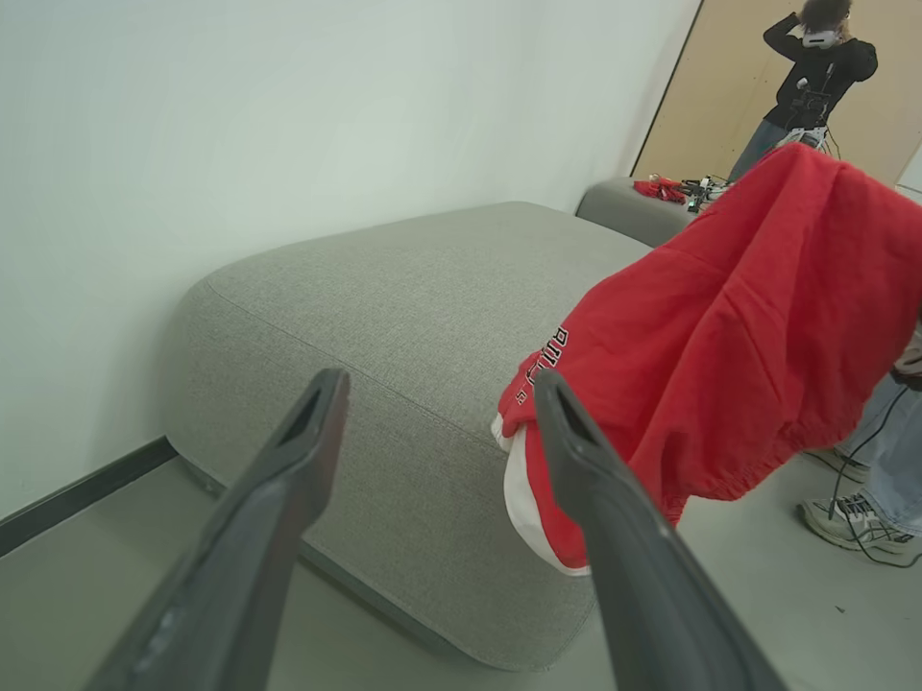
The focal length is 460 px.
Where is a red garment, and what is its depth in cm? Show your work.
Pixel: (722, 351)
Edge pixels: (646, 256), (794, 452)
Size in pixels = √((794 - 646)² + (452 - 256)²) = 246 px
Real size ≈ 12.2 cm
Depth = focal length × real size / size in pixels = 460 × 12.2 / 246 = 22.8 cm
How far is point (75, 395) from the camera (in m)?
0.502
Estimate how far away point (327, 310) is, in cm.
48.3
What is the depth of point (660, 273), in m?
0.247
